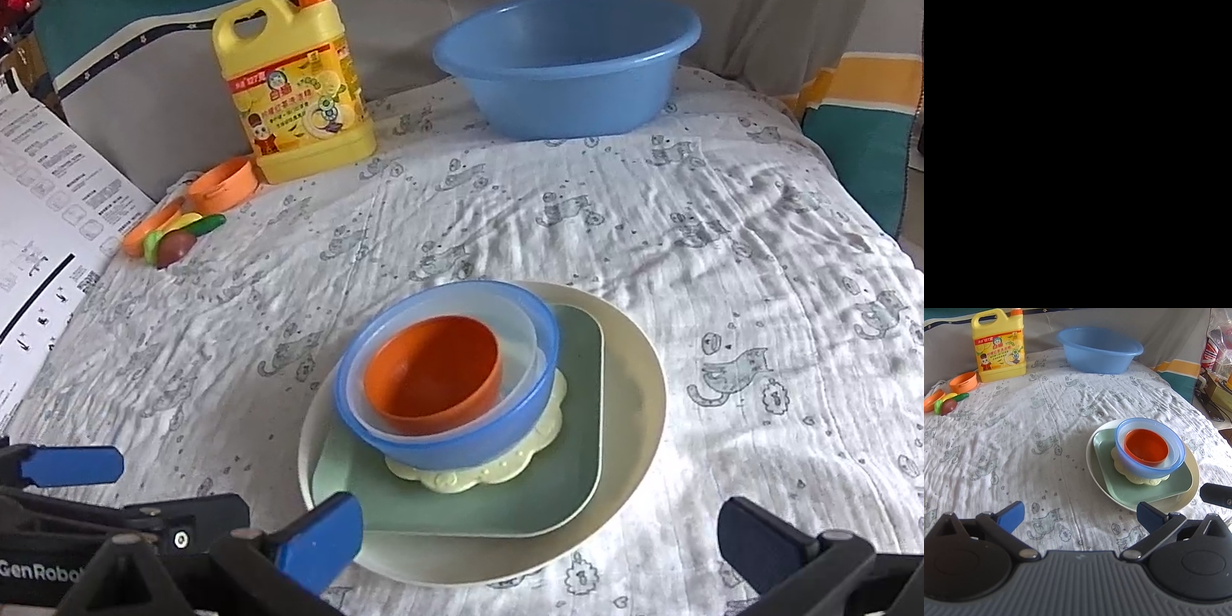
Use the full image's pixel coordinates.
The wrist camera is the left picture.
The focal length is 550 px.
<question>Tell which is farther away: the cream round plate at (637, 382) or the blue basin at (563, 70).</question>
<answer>The blue basin</answer>
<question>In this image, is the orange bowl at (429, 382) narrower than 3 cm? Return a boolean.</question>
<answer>False</answer>
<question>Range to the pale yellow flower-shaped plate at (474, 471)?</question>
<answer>24.0 cm</answer>
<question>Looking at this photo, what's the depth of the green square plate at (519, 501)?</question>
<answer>23.2 cm</answer>
